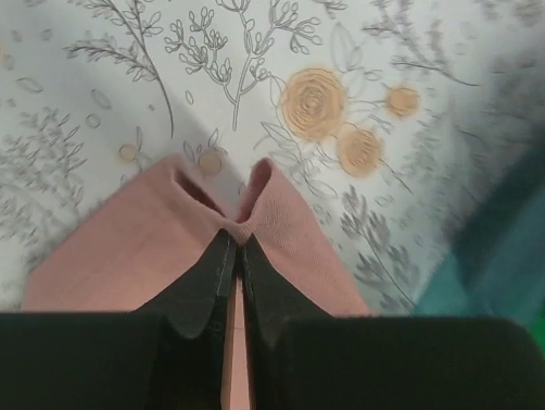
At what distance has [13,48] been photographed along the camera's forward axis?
180 millimetres

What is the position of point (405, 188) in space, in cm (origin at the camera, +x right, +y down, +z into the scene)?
(8.1, -1.0, 26.7)

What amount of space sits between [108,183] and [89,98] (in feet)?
0.138

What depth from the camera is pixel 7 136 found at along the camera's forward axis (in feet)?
0.617

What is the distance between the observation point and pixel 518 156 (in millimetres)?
290

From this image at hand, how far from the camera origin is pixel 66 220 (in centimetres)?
20.6

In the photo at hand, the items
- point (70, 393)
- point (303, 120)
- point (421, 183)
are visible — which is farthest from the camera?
point (421, 183)

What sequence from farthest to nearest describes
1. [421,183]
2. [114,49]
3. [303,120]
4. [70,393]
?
[421,183] → [303,120] → [114,49] → [70,393]

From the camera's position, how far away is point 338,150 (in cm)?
24.6

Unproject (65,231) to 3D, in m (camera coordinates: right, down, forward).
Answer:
(-0.104, 0.013, 0.207)

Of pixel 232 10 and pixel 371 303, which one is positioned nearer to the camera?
pixel 232 10

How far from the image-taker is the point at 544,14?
0.885ft

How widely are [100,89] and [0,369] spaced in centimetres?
19.0

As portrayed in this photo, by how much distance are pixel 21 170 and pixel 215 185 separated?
0.313 ft

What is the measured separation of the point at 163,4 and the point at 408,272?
0.705 feet

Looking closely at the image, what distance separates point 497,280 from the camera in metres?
0.210

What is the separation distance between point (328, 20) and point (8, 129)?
170 mm

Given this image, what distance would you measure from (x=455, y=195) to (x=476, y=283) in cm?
7.9

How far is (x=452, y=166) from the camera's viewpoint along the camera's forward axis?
0.274 metres

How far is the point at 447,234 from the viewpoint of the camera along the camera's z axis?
28.6cm

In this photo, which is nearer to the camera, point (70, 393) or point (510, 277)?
point (70, 393)

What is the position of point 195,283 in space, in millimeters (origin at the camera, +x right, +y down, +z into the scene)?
(-18, 18, 97)

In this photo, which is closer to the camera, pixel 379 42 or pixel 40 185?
pixel 40 185
